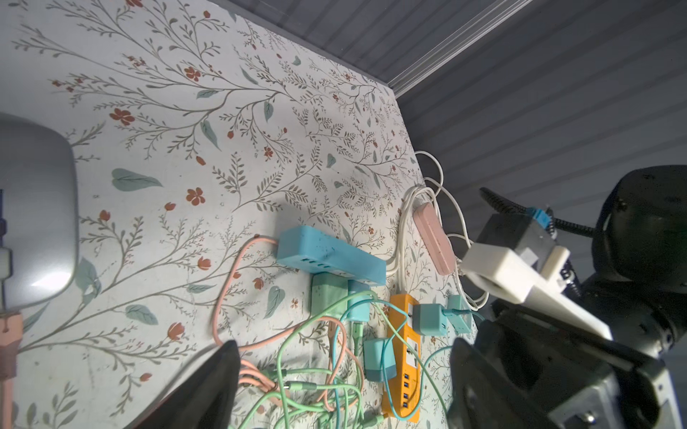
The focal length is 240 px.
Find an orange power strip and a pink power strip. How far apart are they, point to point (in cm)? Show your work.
Orange power strip: at (404, 385), depth: about 33.3 cm
Pink power strip: at (433, 234), depth: about 55.8 cm
Gap across the image: about 21.6 cm
Depth gap = 55.8 - 33.3 = 22.5 cm
Straight-line distance = sqrt(gap across the image^2 + depth gap^2) = sqrt(21.6^2 + 22.5^2) = 31.2 cm
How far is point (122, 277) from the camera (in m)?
0.176
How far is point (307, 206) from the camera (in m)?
0.331
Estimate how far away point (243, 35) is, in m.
0.331
